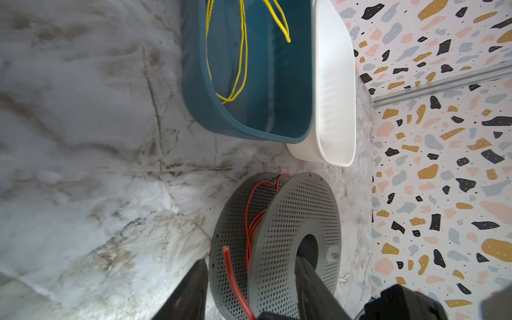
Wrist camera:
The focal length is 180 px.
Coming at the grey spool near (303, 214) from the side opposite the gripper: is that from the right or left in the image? right
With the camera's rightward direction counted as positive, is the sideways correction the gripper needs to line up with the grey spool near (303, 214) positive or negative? positive
